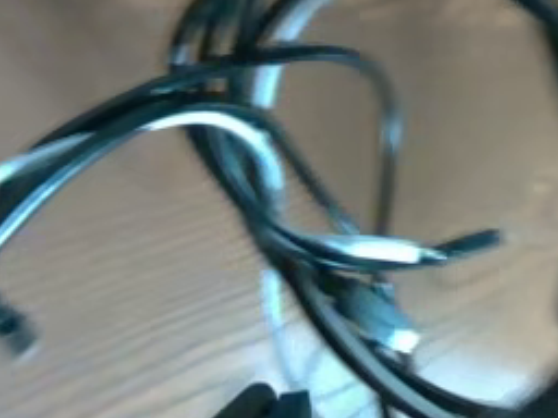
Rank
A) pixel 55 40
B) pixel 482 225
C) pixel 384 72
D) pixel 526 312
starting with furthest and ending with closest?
pixel 526 312 > pixel 482 225 > pixel 384 72 > pixel 55 40

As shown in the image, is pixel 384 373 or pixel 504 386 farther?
pixel 504 386

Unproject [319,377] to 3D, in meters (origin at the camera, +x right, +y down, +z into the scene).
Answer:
(0.026, 0.101, 0.433)

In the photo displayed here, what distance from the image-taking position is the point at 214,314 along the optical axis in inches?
13.99

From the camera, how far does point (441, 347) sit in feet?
1.893

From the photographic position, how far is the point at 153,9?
0.306 m

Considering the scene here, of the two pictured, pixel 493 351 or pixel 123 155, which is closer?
pixel 123 155

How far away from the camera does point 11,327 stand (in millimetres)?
273

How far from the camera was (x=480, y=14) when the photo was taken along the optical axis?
1.927 ft

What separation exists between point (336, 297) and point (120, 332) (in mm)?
152

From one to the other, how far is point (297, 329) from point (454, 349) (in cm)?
24.1

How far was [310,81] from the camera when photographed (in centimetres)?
39.8

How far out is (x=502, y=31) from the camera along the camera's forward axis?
63.1 centimetres

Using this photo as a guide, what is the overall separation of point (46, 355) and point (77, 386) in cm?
2.0

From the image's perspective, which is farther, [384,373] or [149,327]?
[149,327]

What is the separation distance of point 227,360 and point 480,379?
0.380m

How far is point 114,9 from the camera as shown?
0.953 ft

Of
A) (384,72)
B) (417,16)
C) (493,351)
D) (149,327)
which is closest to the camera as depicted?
(149,327)

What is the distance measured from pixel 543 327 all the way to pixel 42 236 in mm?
705

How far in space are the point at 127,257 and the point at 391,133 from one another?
0.227 m

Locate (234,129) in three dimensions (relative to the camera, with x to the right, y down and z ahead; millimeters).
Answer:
(-10, -19, 169)

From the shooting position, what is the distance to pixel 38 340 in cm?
28.2

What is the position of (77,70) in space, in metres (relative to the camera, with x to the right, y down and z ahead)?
(-0.073, -0.052, 0.282)
